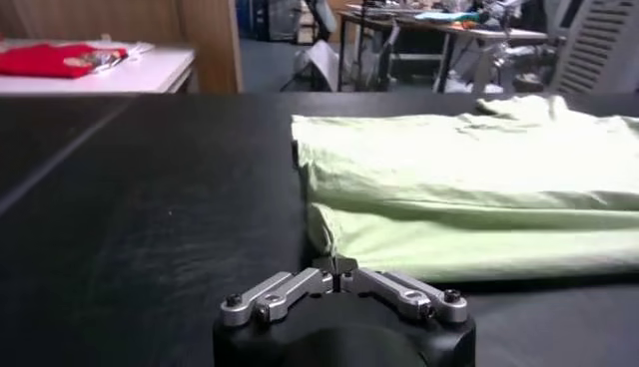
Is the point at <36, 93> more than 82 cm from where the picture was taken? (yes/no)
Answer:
No.
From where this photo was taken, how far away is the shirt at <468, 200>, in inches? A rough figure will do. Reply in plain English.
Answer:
The camera is separated from the shirt at <468, 200> by 11 in.
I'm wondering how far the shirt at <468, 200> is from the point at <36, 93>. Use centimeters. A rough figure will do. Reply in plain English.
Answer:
A string stretched from the point at <36, 93> to the shirt at <468, 200> would measure 68 cm.
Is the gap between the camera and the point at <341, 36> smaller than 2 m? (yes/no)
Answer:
No.
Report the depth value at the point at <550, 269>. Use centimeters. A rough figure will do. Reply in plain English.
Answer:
The distance from the camera to the point at <550, 269> is 24 cm.
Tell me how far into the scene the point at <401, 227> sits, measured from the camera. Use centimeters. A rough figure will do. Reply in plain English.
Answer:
From the viewpoint of this photo, the point at <401, 227> is 27 cm away.
